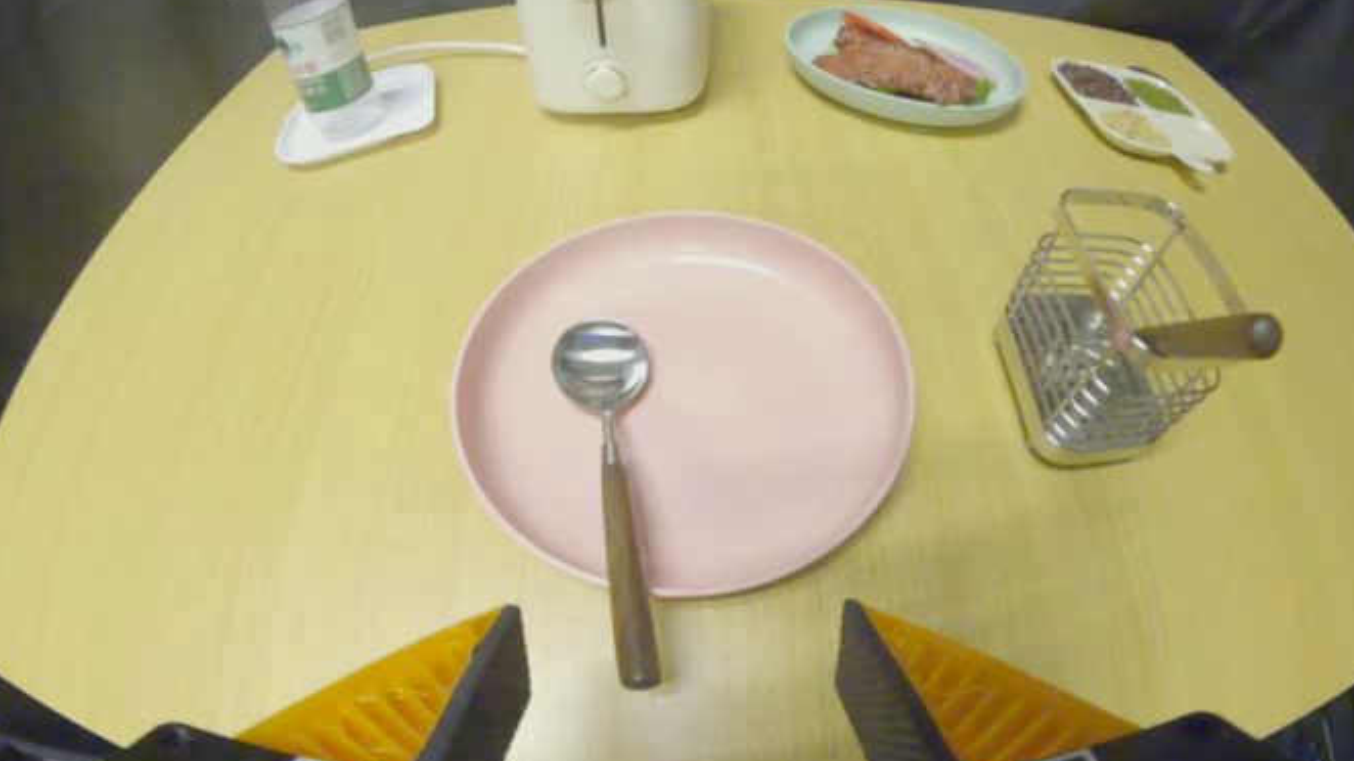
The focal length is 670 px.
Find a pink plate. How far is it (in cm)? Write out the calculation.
Position in the image: (768, 422)
Endpoints: (455, 405), (913, 405)
Size in pixels = 913 − 455 = 458 px
True size ≈ 20.3 cm
Depth = focal length × true size ÷ size in pixels = 670 × 20.3 ÷ 458 = 29.7 cm
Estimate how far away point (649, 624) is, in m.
0.213
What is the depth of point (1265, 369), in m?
0.316
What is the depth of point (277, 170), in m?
0.437
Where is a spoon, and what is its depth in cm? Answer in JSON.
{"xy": [594, 350], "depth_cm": 31.5}
